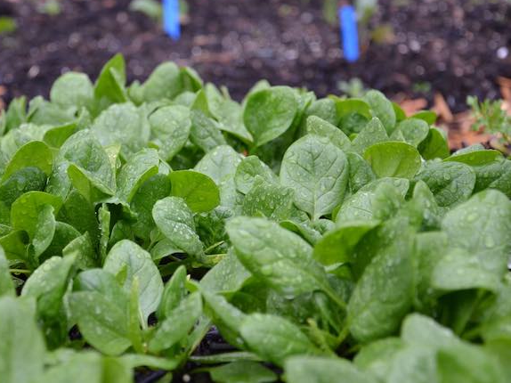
From the viewpoint of this photo, the broad green leaf at (383, 292) is 59.7 centimeters away.
Straight-line distance, the broad green leaf at (383, 292) to the green leaf at (276, 256): 6.6 centimeters.
From where the picture was taken, pixel (82, 196) is about 73.3 centimeters away.
